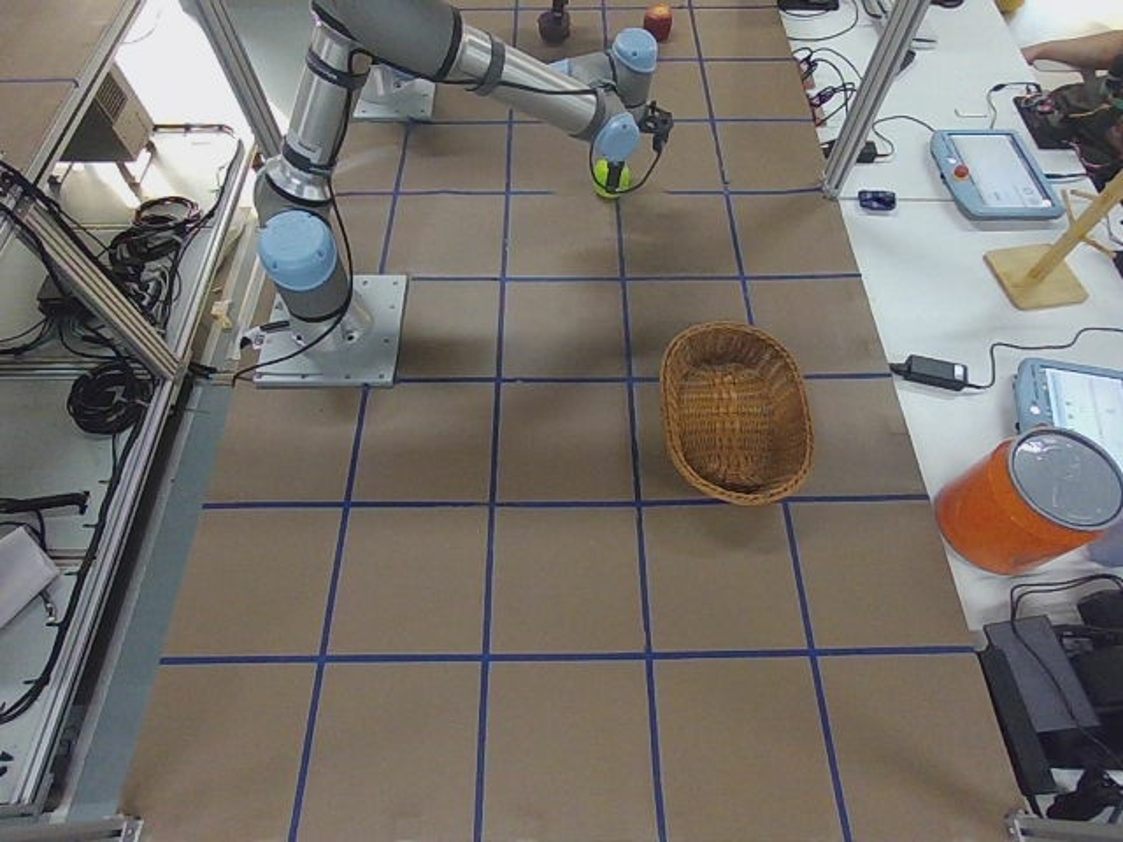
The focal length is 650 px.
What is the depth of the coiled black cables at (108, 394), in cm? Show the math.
Endpoints: (90, 430), (125, 359)
Real span ≈ 22.4 cm
Span in pixels = √((125 − 90)² + (430 − 359)²) = 79 px
Distance from the camera = focal length × real span / span in pixels = 650 × 22.4 / 79 = 184.3 cm
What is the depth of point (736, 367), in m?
1.17
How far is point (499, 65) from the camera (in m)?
0.89
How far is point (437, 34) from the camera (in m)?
0.81
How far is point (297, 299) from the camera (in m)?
1.07
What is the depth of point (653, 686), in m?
0.93
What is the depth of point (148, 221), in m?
2.28
